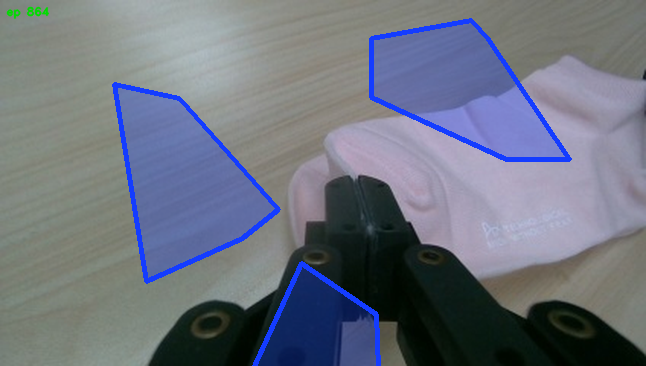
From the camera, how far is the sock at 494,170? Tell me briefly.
162 millimetres, roughly.
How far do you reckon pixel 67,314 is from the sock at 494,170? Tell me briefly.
Best guess: 187 millimetres.
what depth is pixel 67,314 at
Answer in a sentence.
It's 115 millimetres away.
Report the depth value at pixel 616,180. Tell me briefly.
Looks like 160 millimetres.
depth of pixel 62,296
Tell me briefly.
Around 117 millimetres.
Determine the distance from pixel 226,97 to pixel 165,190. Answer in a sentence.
It's about 63 millimetres.
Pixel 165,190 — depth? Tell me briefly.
146 millimetres, roughly.
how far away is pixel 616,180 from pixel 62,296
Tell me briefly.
244 millimetres or so.
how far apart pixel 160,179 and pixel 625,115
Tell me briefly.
Around 223 millimetres.
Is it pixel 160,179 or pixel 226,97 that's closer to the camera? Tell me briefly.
Closer: pixel 160,179
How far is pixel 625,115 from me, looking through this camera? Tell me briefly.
About 160 millimetres.
